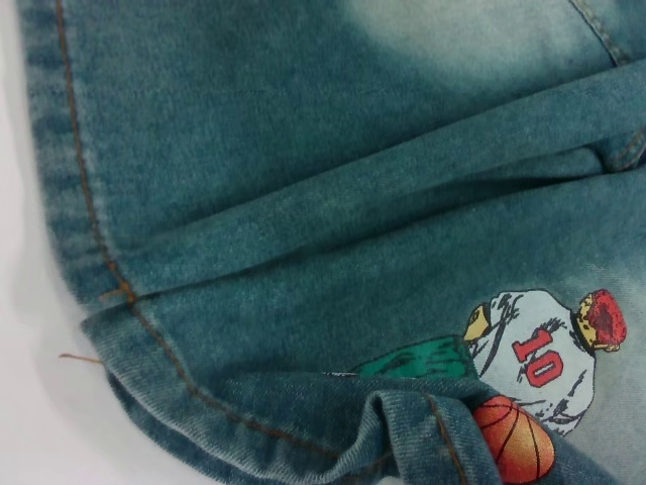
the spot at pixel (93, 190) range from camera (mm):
200
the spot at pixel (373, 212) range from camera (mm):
222
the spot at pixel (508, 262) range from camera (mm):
251
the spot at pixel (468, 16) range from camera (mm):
278
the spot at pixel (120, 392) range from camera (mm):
189
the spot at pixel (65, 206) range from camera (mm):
196
